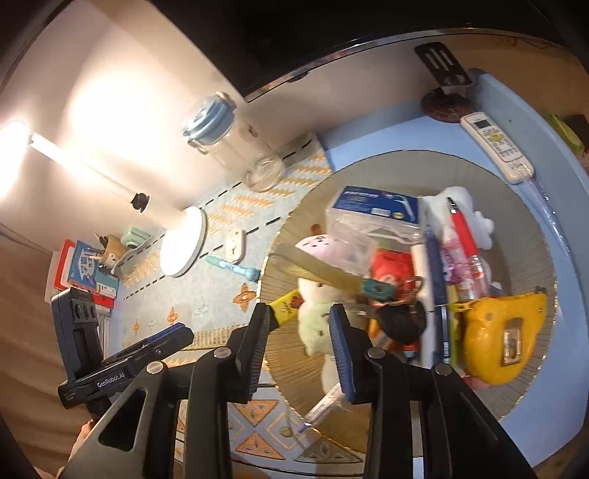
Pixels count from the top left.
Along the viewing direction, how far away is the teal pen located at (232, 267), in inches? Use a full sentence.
From where the picture was taken, the teal pen located at (232, 267) is about 13.0 in away.

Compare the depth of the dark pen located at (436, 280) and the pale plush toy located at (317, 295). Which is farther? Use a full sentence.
Of the dark pen located at (436, 280) and the pale plush toy located at (317, 295), the one sitting further away is the pale plush toy.

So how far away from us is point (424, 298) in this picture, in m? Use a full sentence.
From where the picture was taken, point (424, 298) is about 0.134 m away.

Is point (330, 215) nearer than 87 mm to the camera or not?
No.

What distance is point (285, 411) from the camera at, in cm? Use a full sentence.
Measured from the camera, point (285, 411) is 22.4 cm away.

